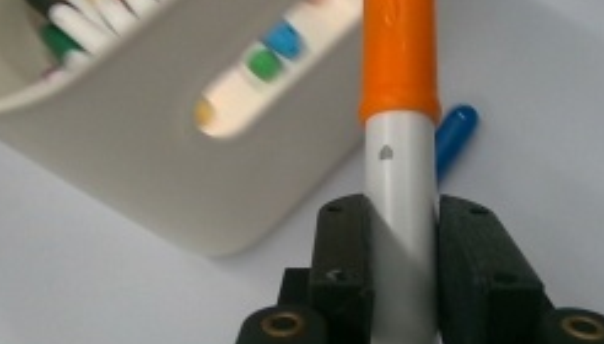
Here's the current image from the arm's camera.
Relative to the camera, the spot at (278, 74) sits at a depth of 11.8 in.
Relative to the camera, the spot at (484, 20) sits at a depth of 11.3 in.
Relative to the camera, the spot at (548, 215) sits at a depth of 9.1 in.
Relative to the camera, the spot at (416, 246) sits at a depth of 3.6 in.
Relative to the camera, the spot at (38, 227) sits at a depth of 12.0 in.
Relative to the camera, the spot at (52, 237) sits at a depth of 11.8 in.
